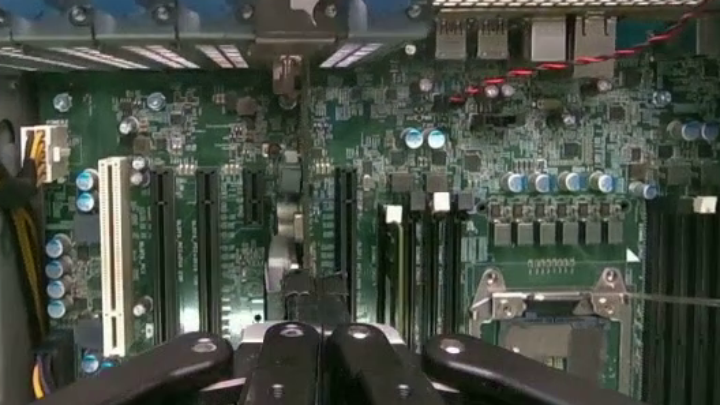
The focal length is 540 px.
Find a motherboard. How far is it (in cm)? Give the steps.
Location: (473, 207)
Endpoints: (45, 203), (646, 224)
Apparent size = √((646 - 45)² + (224 - 203)²) = 601 px
True size ≈ 27.5 cm
Depth = focal length · true size / apparent size = 540 · 27.5 / 601 = 24.7 cm
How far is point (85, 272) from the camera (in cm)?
24.1
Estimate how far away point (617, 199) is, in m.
0.245
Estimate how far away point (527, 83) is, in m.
0.241
